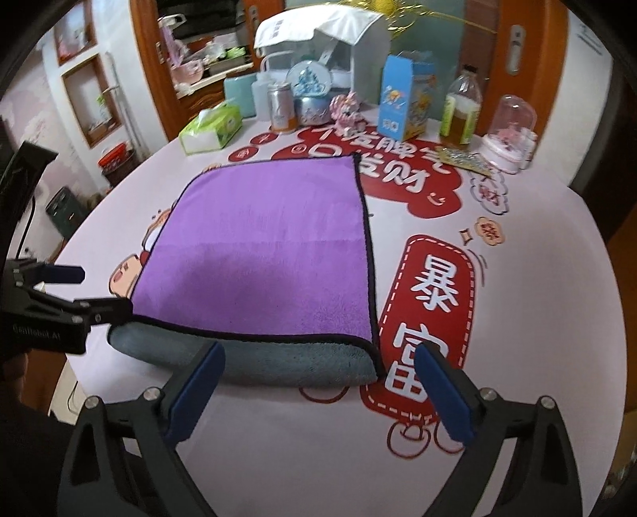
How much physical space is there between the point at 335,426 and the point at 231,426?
91mm

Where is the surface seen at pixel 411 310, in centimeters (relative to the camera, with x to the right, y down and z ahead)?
(9.1, 3.7, 23.0)

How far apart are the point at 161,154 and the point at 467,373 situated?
2.406ft

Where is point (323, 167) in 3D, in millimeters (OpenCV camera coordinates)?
(7, -167, 357)

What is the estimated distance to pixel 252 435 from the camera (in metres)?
0.171

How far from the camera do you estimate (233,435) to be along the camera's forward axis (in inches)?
6.69

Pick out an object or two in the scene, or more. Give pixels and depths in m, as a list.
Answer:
- tissue box [211,127]: 0.388 m
- worktop [279,457]: 0.160 m

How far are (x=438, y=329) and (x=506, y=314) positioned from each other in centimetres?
9.9

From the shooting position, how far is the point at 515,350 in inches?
7.64

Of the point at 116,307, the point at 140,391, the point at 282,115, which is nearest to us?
the point at 116,307

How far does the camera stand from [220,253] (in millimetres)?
273

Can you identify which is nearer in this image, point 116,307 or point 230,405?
point 116,307

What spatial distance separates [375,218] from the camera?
30.1 centimetres

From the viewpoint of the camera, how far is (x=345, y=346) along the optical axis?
0.200m

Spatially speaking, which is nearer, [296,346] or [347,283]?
[296,346]

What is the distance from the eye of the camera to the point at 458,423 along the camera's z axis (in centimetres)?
6.5

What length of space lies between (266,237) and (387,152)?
28.2 centimetres

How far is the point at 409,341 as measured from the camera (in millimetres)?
213
